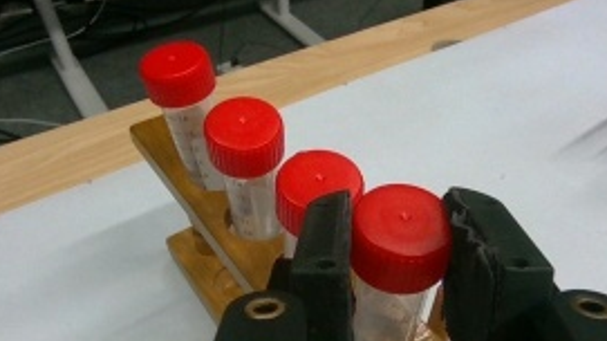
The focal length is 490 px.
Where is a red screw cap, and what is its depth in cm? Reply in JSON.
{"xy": [243, 120], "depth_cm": 12.8}
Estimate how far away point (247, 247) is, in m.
0.158
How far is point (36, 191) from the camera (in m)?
0.316
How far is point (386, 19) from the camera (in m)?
1.852
